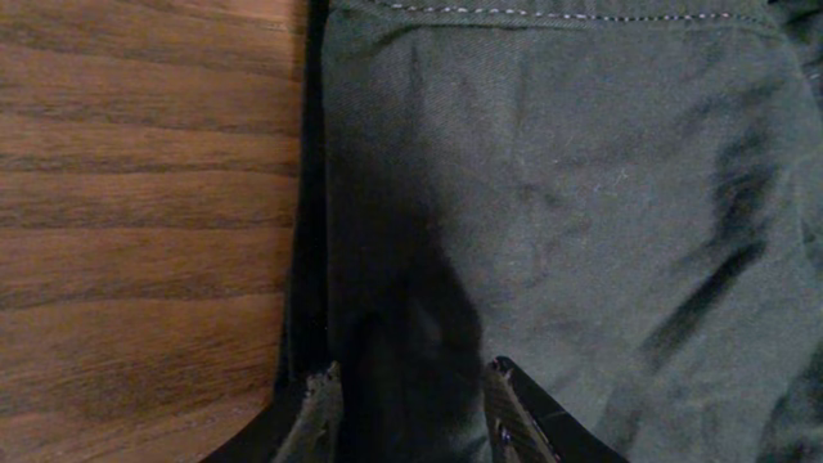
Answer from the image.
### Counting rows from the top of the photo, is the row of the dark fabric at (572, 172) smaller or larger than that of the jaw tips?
smaller

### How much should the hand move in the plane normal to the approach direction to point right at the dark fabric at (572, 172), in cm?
4.9 centimeters right, then 3.2 centimeters up

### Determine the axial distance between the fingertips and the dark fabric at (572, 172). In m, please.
0.052 meters

